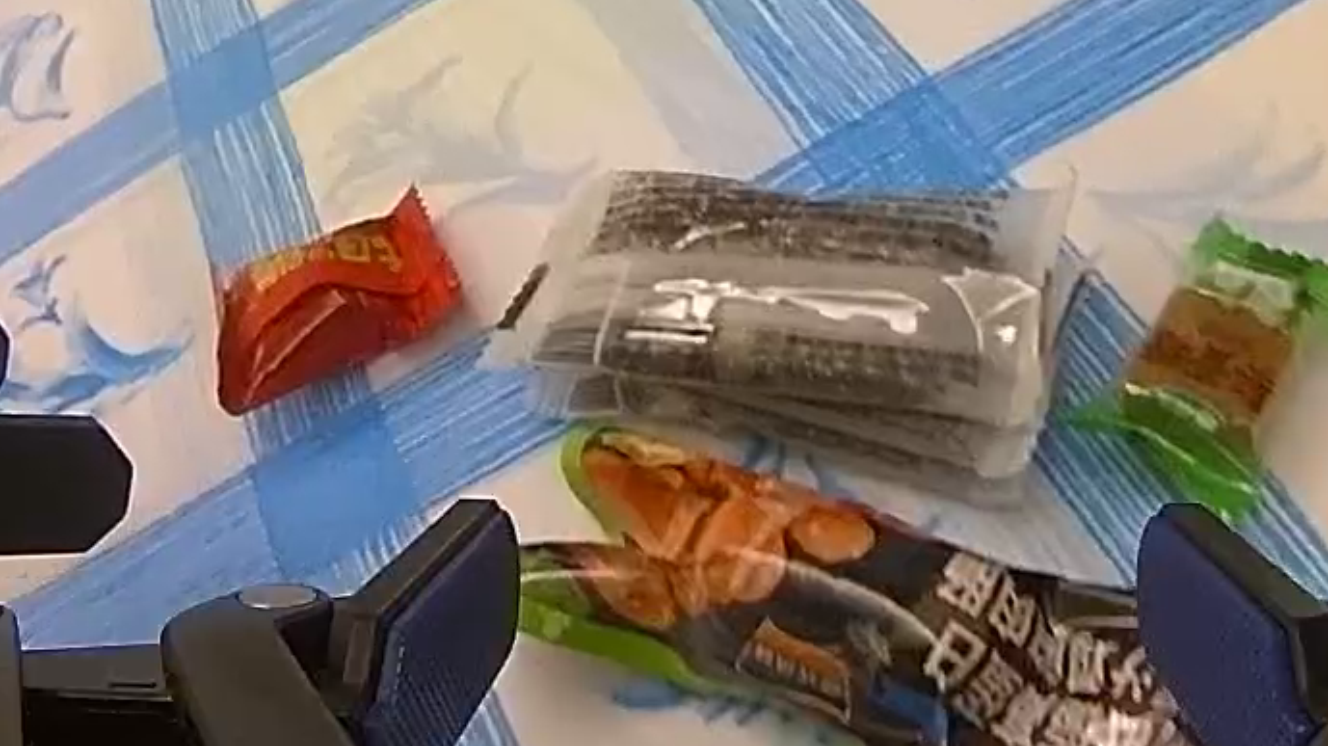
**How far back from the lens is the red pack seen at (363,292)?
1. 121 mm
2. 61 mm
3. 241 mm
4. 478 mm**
3

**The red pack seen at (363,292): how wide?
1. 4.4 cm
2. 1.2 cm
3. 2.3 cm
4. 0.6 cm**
3

